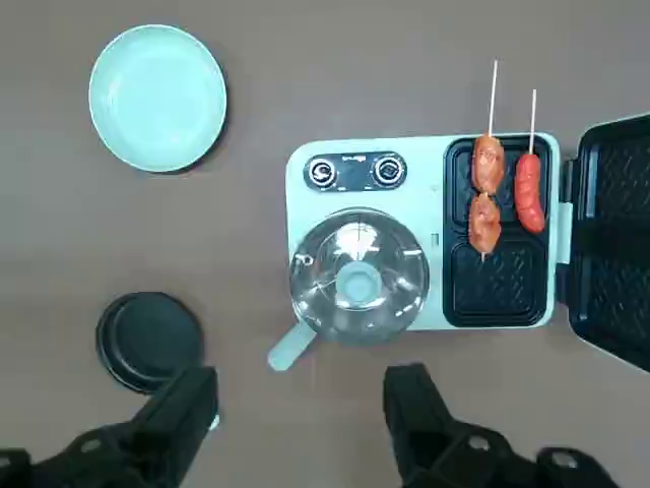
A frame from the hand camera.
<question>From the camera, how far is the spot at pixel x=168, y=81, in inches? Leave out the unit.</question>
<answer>22.3</answer>
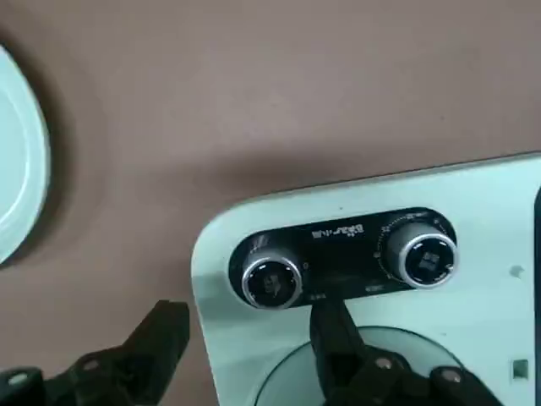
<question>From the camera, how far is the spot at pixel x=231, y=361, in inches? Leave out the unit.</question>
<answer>8.2</answer>
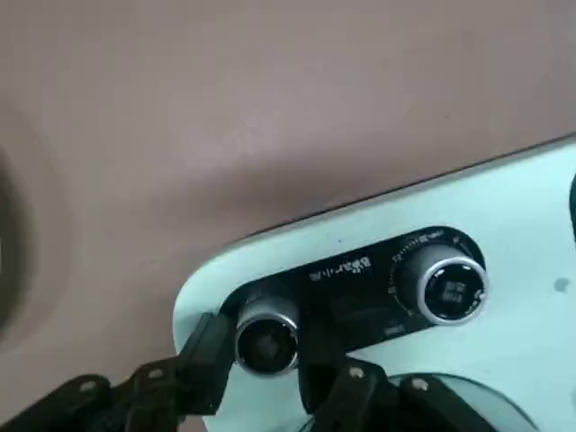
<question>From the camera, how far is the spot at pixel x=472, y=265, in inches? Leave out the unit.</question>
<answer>5.8</answer>
